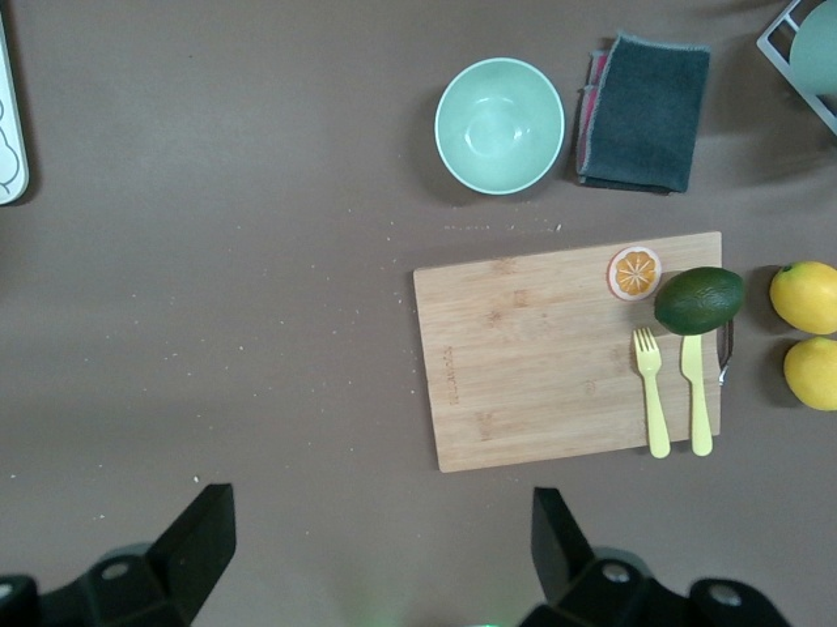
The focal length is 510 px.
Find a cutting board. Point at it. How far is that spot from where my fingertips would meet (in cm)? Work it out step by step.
Where the fingertips would meet: pixel (388, 499), depth ≈ 16.4 cm
Cutting board: pixel (532, 375), depth ≈ 56.0 cm
Forward = object depth - fingertip depth = 56.0 - 16.4 = 39.6 cm
Right of the fingertips ≈ 13.3 cm
Down from the fingertips ≈ 0.7 cm
Total distance = √(forward² + right² + down²) = √(39.6² + 13.3² + 0.7²) = 41.8 cm
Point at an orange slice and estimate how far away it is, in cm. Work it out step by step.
Pixel: (634, 271)
Opposite edges: (608, 273), (661, 273)
Size in the image = 661 - 608 = 53 px
Real size ≈ 5.6 cm
Distance = focal length · real size / size in the image = 510 · 5.6 / 53 = 53.9 cm
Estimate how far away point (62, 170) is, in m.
0.516
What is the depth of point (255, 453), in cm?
59.0
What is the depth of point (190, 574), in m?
0.121
